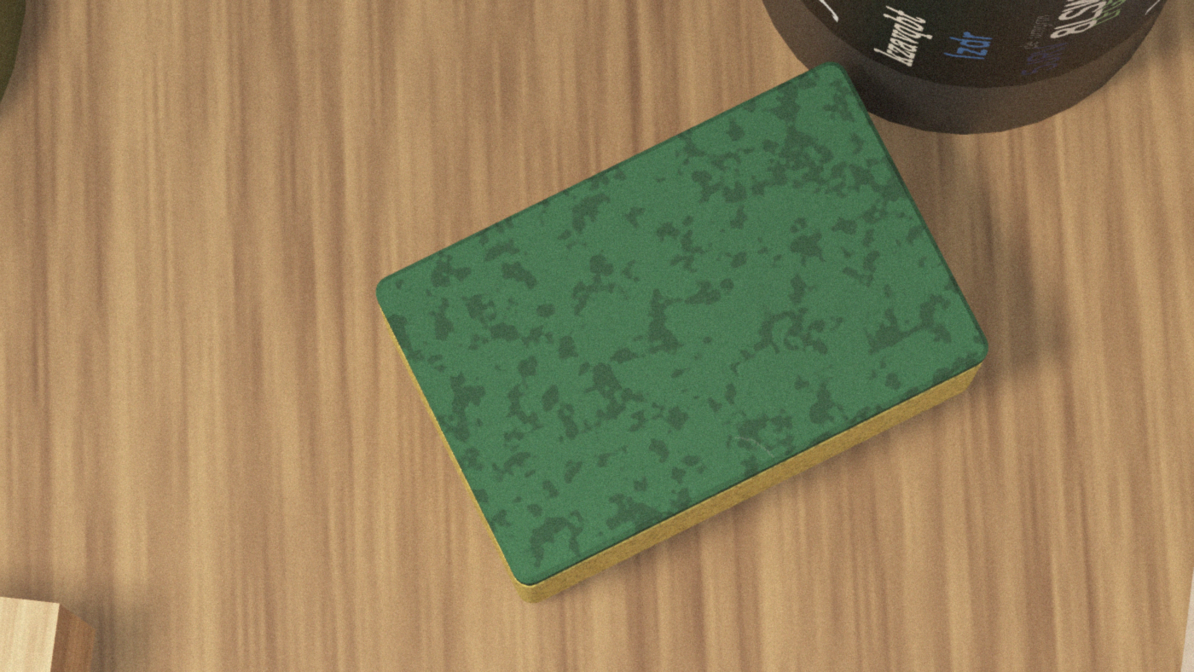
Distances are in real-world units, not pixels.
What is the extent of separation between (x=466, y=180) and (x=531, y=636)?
93mm

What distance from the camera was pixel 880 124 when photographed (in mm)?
767

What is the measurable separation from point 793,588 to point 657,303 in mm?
69

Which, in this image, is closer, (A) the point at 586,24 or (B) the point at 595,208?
(B) the point at 595,208

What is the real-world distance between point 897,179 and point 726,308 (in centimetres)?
4.1

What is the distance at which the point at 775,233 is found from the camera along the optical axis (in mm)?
723

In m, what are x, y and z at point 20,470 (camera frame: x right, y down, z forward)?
(-0.115, 0.027, 0.755)

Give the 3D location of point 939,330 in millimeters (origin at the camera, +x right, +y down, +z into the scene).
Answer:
(65, -1, 720)

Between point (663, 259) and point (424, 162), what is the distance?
68 mm

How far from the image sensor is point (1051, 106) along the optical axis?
2.479 ft

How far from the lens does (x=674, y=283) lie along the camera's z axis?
28.40 inches

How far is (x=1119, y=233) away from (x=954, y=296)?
2.26 inches

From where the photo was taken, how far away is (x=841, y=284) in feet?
2.366

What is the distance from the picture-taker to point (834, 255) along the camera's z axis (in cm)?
72.2

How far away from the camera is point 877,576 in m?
0.751

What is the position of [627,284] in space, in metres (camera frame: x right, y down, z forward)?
(0.006, -0.010, 0.721)

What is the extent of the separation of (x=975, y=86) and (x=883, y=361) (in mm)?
56

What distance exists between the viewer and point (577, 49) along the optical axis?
30.30 inches

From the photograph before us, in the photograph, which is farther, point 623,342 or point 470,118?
point 470,118

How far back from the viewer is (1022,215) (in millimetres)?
763
